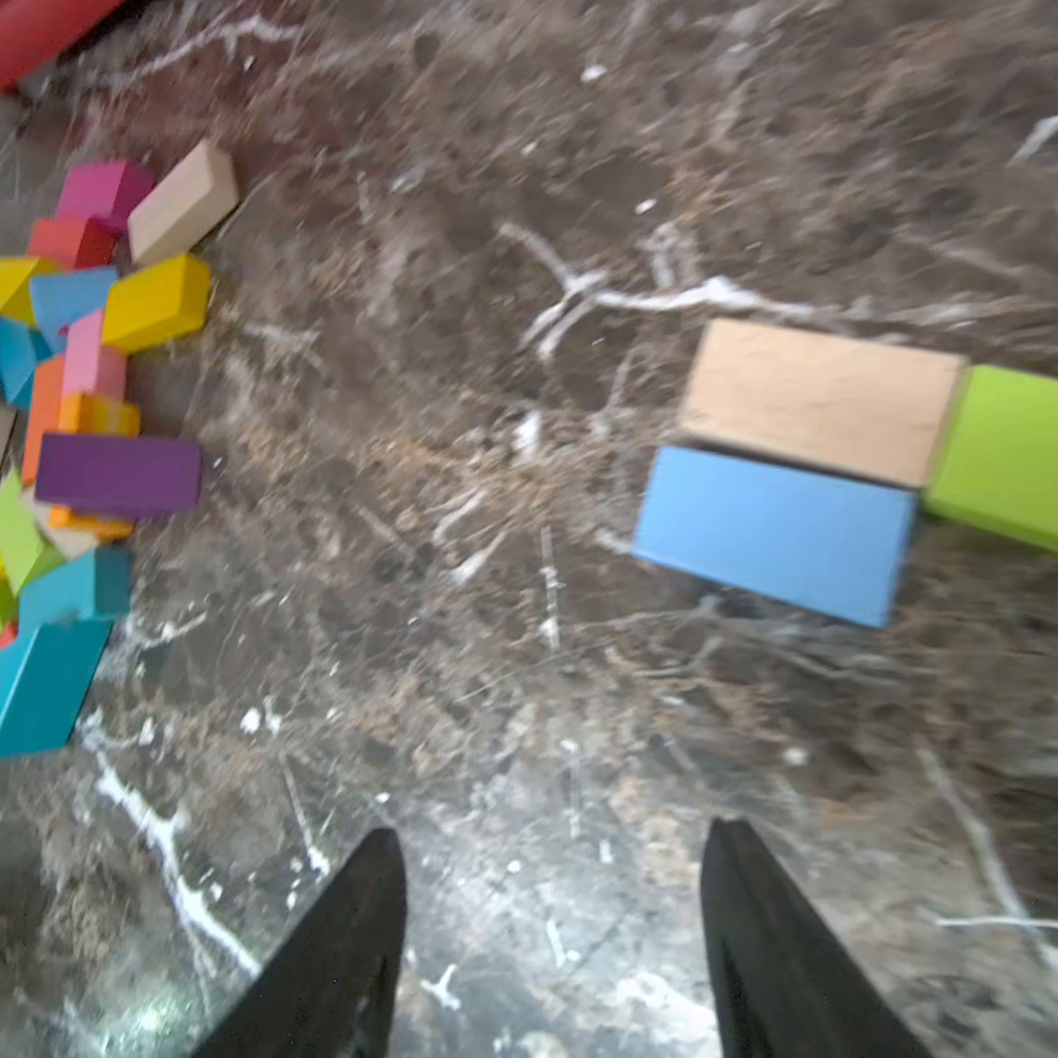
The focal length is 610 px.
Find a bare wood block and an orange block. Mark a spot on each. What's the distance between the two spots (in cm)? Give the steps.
Bare wood block: at (810, 400), depth: about 14.9 cm
Orange block: at (45, 384), depth: about 31.9 cm
Offset across the image: about 33.0 cm
Depth offset = 31.9 - 14.9 = 17.0 cm
Total distance = sqrt(offset across the image^2 + depth offset^2) = sqrt(33.0^2 + 17.0^2) = 37.1 cm
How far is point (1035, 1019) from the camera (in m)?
0.123
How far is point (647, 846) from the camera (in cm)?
16.2
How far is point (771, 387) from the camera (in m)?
0.154
